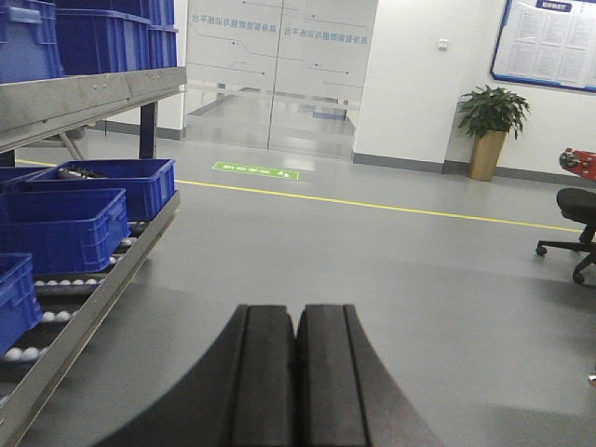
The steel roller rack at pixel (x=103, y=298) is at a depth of 48.8 inches.
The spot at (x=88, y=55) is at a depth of 45.5 inches.
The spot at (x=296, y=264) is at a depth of 92.1 inches.
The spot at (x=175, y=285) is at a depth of 79.0 inches.
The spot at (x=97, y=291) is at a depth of 47.0 inches.
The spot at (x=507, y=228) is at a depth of 131.2 inches.
